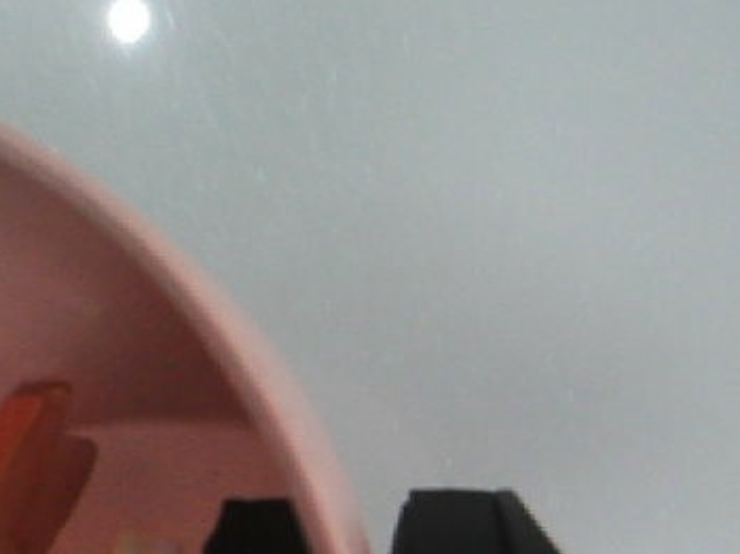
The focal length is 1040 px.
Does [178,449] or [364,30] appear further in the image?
[364,30]

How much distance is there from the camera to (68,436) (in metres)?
0.151

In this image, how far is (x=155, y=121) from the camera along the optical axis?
237 mm

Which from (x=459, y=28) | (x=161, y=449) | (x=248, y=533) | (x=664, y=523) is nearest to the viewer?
(x=248, y=533)

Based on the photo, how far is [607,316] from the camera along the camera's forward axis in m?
0.221

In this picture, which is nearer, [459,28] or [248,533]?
[248,533]

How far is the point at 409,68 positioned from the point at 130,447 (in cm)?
11.7

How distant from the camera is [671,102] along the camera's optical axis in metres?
0.228

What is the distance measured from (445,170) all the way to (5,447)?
0.385 feet

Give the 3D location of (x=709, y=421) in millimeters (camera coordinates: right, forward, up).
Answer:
(70, 216, -30)

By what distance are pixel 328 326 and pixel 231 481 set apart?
0.076 meters

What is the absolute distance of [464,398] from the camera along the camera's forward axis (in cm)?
21.9

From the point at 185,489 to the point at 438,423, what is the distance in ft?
0.261

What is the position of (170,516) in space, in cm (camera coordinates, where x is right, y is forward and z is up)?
(-2.9, 14.8, -3.4)

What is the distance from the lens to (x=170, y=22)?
9.51 inches

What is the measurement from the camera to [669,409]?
21.7 centimetres

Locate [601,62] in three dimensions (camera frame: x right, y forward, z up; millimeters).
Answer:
(51, 231, 47)

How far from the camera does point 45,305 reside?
0.143 meters

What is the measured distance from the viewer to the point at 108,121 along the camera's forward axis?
0.239m

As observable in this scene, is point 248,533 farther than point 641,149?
No

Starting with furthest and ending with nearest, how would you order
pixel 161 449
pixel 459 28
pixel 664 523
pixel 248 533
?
pixel 459 28, pixel 664 523, pixel 161 449, pixel 248 533

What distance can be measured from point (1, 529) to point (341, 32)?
13.8cm

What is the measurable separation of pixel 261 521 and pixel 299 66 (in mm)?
152
